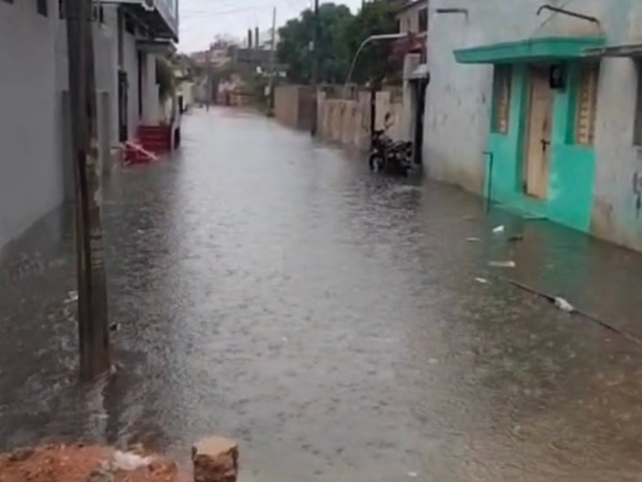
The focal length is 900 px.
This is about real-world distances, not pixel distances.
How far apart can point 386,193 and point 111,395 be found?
1108 cm

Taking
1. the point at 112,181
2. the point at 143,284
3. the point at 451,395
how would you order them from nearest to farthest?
the point at 451,395, the point at 143,284, the point at 112,181

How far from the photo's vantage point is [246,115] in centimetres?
5749

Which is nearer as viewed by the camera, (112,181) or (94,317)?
(94,317)

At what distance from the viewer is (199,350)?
250 inches

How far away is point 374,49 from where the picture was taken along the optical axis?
1384 inches

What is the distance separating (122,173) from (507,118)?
314 inches

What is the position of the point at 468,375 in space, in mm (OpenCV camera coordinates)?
(962, 880, 5879)

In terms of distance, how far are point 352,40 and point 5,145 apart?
2749cm

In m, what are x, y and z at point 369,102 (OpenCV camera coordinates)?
(1.52, -4.37, 28.33)

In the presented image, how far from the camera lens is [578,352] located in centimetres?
640

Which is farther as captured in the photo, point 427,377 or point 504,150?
point 504,150

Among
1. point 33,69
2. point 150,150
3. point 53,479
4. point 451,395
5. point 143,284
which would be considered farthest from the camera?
point 150,150

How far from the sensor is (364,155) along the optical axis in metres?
26.0

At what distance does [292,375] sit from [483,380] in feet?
4.03

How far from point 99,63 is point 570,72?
409 inches

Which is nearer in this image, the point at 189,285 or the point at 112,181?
the point at 189,285

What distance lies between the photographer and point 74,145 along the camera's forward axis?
224 inches

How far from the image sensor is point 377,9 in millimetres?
34540

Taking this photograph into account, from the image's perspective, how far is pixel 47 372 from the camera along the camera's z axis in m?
5.82

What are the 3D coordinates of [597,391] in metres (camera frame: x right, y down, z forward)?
(1.73, 0.94, 5.59)

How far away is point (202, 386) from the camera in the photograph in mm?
5603

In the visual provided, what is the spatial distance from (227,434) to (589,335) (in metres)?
3.26
